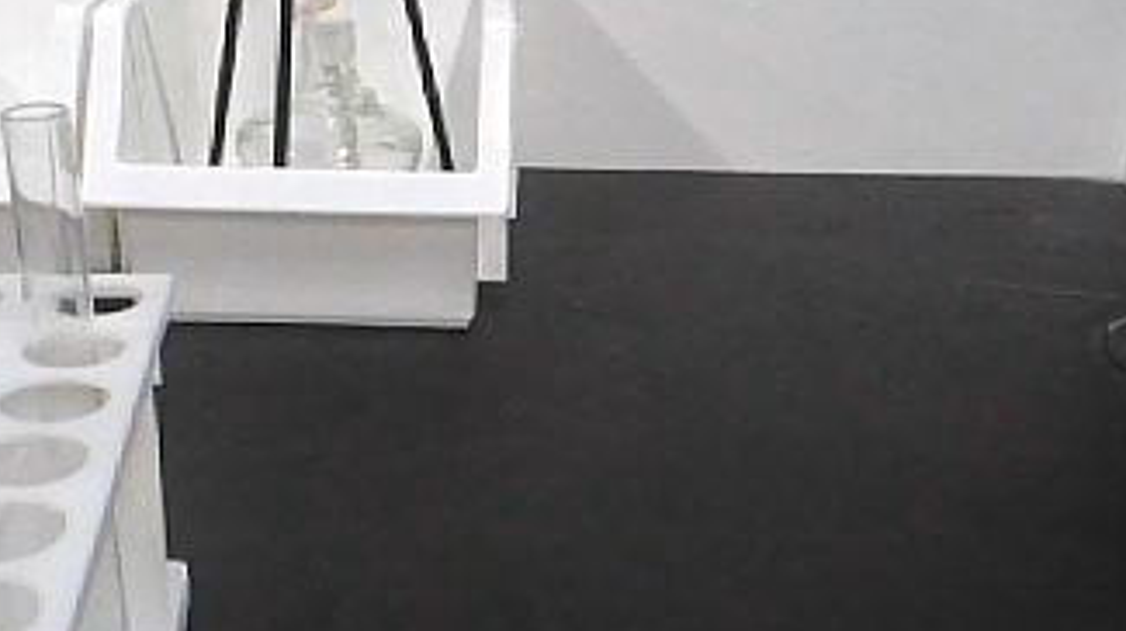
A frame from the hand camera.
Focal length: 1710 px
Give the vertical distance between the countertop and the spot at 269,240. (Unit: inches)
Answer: 1.4 inches.
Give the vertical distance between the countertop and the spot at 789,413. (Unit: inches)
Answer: 0.0 inches.
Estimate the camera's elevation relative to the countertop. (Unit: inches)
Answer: 10.1 inches.
